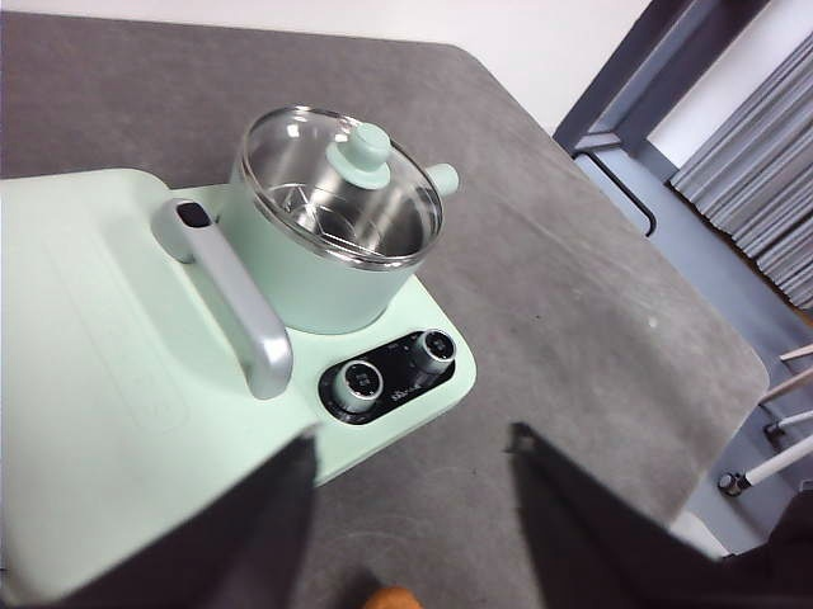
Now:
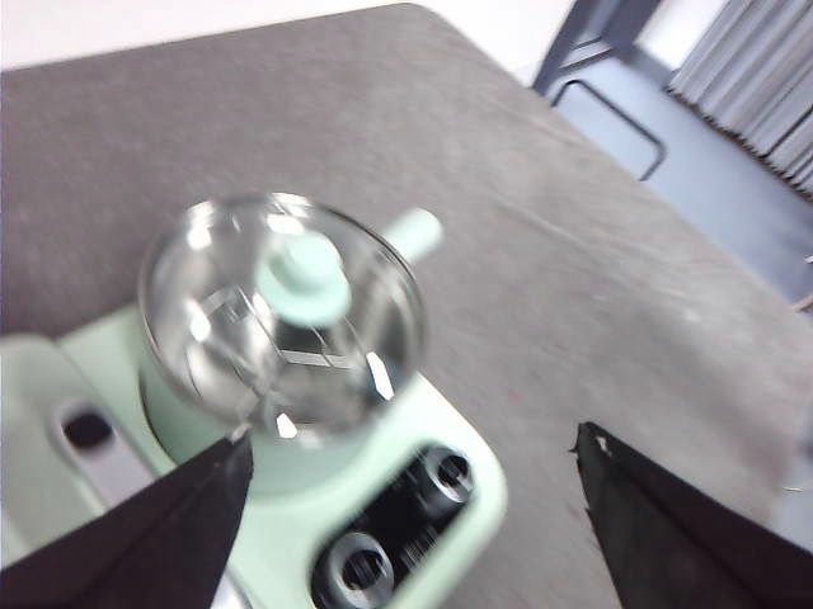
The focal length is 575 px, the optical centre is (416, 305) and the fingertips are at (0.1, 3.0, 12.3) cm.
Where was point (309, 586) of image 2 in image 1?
[319, 389]
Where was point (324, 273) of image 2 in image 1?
[381, 150]
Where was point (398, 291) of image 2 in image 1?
[423, 207]
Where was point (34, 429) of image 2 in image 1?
[144, 226]
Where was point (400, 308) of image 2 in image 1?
[422, 219]
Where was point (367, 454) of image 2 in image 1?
[371, 323]
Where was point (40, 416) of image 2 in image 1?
[149, 218]
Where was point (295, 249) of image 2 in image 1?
[361, 131]
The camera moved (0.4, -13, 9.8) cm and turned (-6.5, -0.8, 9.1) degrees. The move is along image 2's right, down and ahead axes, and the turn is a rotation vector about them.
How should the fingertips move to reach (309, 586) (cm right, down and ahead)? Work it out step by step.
Same point in image 1: (319, 389)
Lens distortion: small
Corrected for the turn = (319, 389) rotated by (6.5, 0.8, -9.1) degrees = (337, 337)
Disparity in y = 337 − 586 = -249 px
Pixels from centre = 337 − 305 = 32 px
Depth = (focal length × move down − pixels from centre × move ahead) / disparity = (575 × (-13) − 32 × 9.8) / (-249) = (-7475 − 313.6) / (-249) = -7788.6 / (-249) = 31.3 cm
Right of the camera = (x − centre x) × depth / focal length = (309 − 416) × 31.3 / 575 = -5.8 cm
Down from the camera = (y − centre y) × depth / focal length = (586 − 305) × 31.3 / 575 = 15.3 cm
From the fingertips = (right, down, depth) − fingertips = (-5.8, 15.3, 31.3) − (0.1, 3.0, 12.3) = (-5.9, 12.3, 19.0) cm
Between the fingers? no
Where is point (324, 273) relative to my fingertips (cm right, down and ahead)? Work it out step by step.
Same point in image 1: (381, 150)
Lens distortion: small
Corrected for the turn = (381, 150) rotated by (6.5, 0.8, -9.1) degrees = (358, 85)
Disparity in y = 85 − 273 = -188 px
Pixels from centre = 85 − 305 = -220 px
Depth = (focal length × move down − pixels from centre × move ahead) / disparity = (575 × (-13) − (-220) × 9.8) / (-188) = (-7475 − (-2156)) / (-188) = -5319 / (-188) = 28.3 cm
Right of the camera = (x − centre x) × depth / focal length = (324 − 416) × 28.3 / 575 = -4.5 cm
Down from the camera = (y − centre y) × depth / focal length = (273 − 305) × 28.3 / 575 = -1.6 cm
From the fingertips = (right, down, depth) − fingertips = (-4.5, -1.6, 28.3) − (0.1, 3.0, 12.3) = (-4.6, -4.6, 16.0) cm
Between the fingers? no
